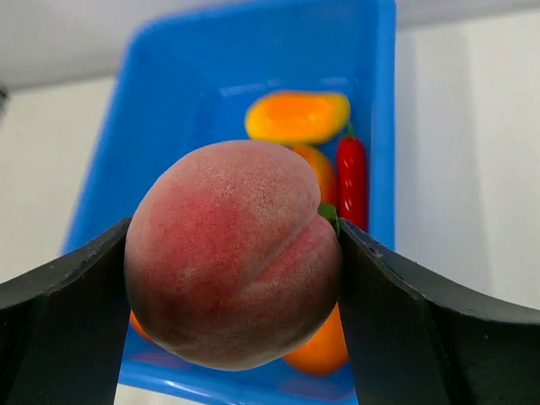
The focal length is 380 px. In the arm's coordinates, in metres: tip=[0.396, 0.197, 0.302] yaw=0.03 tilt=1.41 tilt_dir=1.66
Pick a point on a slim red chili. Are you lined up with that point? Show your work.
Slim red chili: pixel (351, 151)
Spot straight below the gripper: (237, 225)
Gap right in the image ≈ 0.037 m
Gap up in the image ≈ 0.164 m
Image right, in the arm's axes = (cos(yaw), sin(yaw)) = (cos(0.03), sin(0.03)) = (1.000, 0.030)
Image up, in the arm's axes = (-sin(yaw), cos(yaw)) = (-0.030, 1.000)
Move = gap right × image right + gap up × image up = 0.037 × (1.000, 0.030) + 0.164 × (-0.030, 1.000) = (0.032, 0.165) m
Target = tip + move = (0.396, 0.197) + (0.032, 0.165) = (0.428, 0.362) m
Distance to move = √(0.032² + 0.165²) = 0.168 m
Lined up (within 0.02 m)? 0.168 ≥ 0.02, so no
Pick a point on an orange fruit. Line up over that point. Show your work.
Orange fruit: pixel (323, 353)
Spot straight below the gripper: (237, 225)
Gap right in the image ≈ -0.008 m (as if seen from straight overhead; perspective puts the point's pixel right of the landing spot)
Gap up in the image ≈ -0.030 m
Image right, in the arm's axes = (cos(yaw), sin(yaw)) = (cos(0.03), sin(0.03)) = (1.000, 0.030)
Image up, in the arm's axes = (-sin(yaw), cos(yaw)) = (-0.030, 1.000)
Move = gap right × image right + gap up × image up = -0.008 × (1.000, 0.030) + (-0.030) × (-0.030, 1.000) = (-0.007, -0.030) m
Target = tip + move = (0.396, 0.197) + (-0.007, -0.030) = (0.389, 0.167) m
Distance to move = √((-0.007)² + (-0.030)²) = 0.031 m
Already lined up (within 0.02 m)? 0.031 ≥ 0.02, so no
